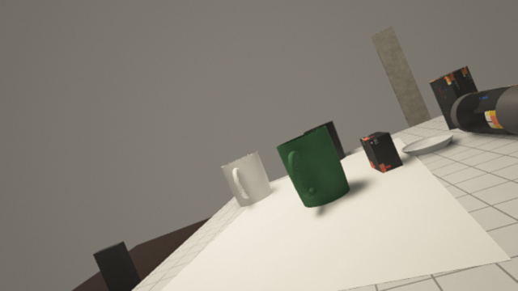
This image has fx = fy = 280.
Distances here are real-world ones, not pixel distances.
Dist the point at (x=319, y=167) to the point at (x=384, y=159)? 11.3 cm
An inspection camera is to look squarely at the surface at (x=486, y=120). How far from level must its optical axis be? 0 deg
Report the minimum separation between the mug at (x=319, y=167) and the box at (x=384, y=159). 5.2 cm
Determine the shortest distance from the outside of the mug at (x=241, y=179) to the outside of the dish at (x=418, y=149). 28.6 cm
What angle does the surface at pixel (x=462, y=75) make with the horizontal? 90 deg
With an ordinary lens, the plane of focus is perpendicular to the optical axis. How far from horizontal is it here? 90 deg
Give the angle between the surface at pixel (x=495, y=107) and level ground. 62 deg
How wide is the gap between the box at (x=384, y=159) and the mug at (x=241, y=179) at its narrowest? 23.2 cm
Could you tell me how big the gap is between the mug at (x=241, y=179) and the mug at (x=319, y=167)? 15.2 cm
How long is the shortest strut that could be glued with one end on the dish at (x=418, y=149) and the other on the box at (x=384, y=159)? 1.7 cm
